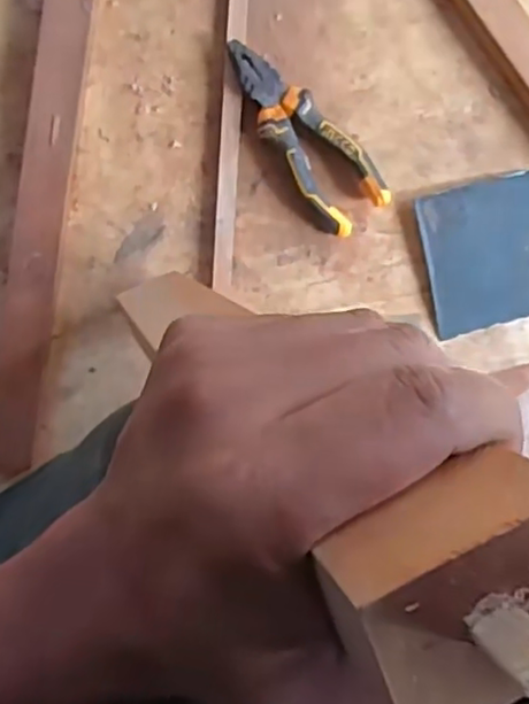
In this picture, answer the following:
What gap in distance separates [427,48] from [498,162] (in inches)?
4.00

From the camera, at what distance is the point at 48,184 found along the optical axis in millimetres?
501

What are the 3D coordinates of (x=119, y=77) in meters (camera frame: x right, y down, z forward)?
(-0.105, -0.198, 0.519)

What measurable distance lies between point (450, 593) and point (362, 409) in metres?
0.037

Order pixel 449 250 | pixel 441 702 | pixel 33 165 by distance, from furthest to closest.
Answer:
pixel 449 250 → pixel 33 165 → pixel 441 702

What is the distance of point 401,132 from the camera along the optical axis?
55.1cm

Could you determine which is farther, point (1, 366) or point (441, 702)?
point (1, 366)

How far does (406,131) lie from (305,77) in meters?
0.086

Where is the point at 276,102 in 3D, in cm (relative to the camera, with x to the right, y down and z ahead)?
(0.8, -17.8, 51.9)

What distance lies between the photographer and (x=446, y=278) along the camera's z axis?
556mm

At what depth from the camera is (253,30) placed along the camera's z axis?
1.725 feet

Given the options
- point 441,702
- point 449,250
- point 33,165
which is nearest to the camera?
point 441,702

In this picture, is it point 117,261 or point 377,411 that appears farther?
point 117,261

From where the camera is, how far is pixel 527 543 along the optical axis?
0.428ft

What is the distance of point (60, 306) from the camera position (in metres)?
0.522

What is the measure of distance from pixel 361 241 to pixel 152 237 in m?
0.157

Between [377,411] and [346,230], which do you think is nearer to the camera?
[377,411]

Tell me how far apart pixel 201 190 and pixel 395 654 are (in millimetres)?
448

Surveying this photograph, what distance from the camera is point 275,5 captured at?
1.736 feet

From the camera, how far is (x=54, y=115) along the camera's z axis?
1.636 ft

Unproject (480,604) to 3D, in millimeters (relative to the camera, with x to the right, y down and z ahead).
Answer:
(37, 43, 130)

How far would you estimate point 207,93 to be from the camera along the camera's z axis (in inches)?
20.90

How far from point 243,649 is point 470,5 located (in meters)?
0.510
